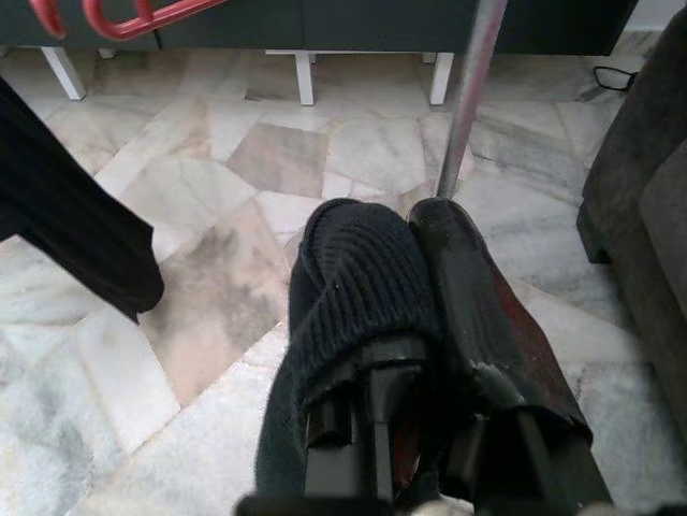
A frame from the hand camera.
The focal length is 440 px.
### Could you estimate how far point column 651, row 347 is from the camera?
approx. 76.8 centimeters

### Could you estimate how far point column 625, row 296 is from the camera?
approx. 83.6 centimeters

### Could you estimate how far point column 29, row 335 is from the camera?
approx. 88.0 centimeters

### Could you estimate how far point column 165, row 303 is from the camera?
approx. 91.6 centimeters

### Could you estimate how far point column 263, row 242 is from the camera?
approx. 101.2 centimeters

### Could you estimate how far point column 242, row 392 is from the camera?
approx. 81.3 centimeters

